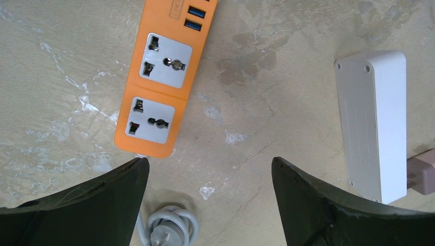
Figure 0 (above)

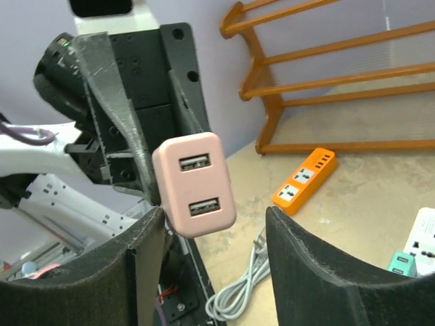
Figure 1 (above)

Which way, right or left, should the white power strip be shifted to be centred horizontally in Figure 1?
Left

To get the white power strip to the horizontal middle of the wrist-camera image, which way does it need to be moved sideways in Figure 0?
Left

